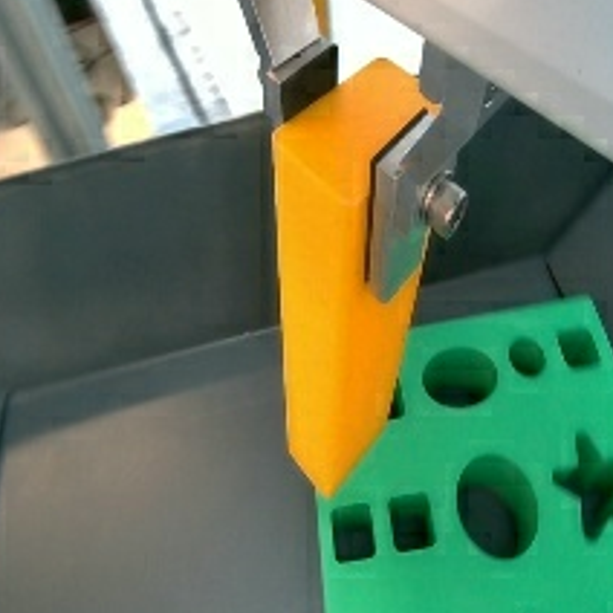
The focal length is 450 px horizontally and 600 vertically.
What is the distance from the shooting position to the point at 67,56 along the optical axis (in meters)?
0.342

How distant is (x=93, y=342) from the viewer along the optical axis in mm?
407

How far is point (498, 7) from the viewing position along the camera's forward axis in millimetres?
72

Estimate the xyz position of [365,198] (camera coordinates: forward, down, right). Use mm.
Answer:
(117, -21, 15)

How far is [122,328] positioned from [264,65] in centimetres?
32.7

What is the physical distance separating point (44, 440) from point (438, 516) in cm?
33.6

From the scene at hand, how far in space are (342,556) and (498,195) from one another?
0.258 meters

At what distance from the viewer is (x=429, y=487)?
0.983 feet

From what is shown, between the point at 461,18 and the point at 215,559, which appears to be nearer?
the point at 461,18

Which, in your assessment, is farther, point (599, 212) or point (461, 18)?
point (599, 212)

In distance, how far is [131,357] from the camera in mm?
421

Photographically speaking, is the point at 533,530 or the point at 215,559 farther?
the point at 215,559

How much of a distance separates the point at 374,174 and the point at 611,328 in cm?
34.8

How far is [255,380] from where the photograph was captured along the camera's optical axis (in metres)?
0.405

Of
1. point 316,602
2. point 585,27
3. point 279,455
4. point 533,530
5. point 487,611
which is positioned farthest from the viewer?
point 279,455

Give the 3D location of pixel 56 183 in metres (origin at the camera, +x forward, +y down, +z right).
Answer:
(0.329, -0.066, -0.179)

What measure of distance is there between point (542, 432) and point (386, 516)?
0.119 metres

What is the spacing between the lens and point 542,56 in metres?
0.071

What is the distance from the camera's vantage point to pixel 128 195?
1.129ft

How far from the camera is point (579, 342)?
1.133 ft

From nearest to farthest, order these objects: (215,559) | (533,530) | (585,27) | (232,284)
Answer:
(585,27)
(533,530)
(215,559)
(232,284)

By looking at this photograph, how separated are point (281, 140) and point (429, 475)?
9.22 inches

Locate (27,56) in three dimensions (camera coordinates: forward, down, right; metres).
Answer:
(0.321, -0.130, -0.194)
